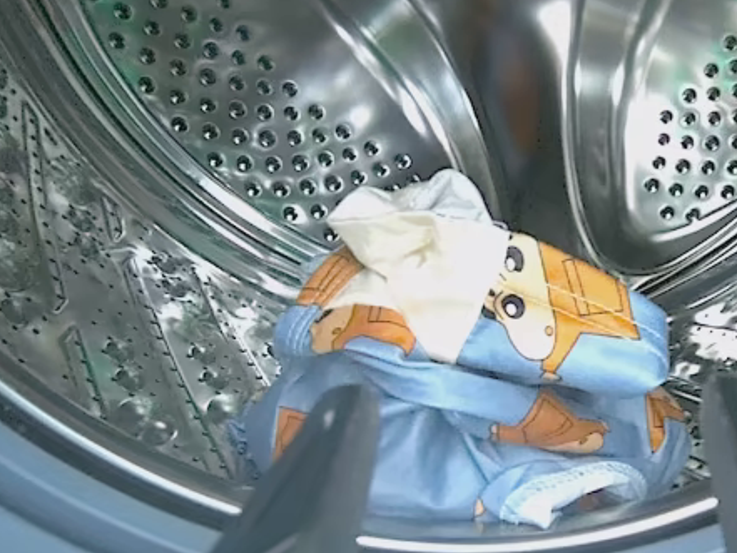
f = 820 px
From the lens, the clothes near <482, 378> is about 10.0 inches away.
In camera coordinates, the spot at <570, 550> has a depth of 9.6 inches.
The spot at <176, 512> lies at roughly 10.0 inches from the camera.
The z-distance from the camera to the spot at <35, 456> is 10.0 inches.
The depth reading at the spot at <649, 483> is 9.8 inches.
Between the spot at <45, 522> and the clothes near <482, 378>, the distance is 4.8 inches.
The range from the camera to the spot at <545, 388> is 9.9 inches.
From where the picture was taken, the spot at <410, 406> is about 10.0 inches away.
